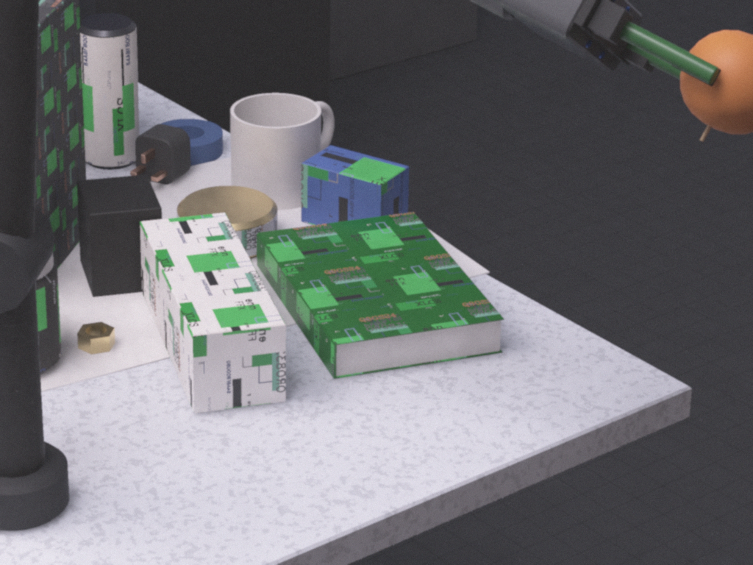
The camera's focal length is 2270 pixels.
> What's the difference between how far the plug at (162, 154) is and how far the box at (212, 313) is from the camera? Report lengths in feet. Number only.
1.1
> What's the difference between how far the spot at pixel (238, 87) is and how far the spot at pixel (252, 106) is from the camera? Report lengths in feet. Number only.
4.2
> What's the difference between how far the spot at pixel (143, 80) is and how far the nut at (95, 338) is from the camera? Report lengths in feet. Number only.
4.7
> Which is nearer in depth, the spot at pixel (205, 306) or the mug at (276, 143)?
spot at pixel (205, 306)
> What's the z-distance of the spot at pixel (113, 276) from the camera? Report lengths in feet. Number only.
6.0
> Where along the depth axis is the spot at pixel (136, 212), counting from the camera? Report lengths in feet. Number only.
6.0
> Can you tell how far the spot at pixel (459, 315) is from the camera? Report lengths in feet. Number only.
5.8
